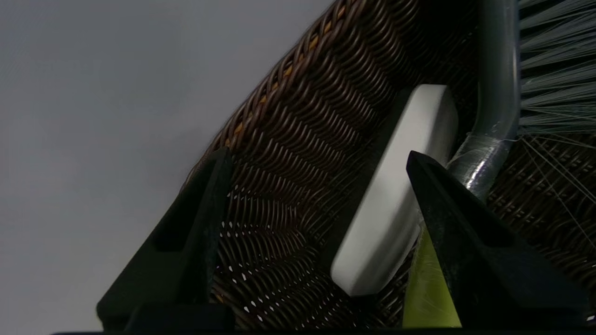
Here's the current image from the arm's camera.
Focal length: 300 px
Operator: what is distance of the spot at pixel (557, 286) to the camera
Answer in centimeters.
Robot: approximately 6.5cm
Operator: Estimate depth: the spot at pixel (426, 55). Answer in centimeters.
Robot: approximately 21.5cm
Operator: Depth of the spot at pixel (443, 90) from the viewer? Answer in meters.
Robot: approximately 0.192m
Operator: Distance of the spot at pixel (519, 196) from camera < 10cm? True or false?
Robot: false
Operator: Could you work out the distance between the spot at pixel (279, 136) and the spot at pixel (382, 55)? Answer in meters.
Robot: approximately 0.082m
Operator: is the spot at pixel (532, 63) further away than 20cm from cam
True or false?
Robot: false
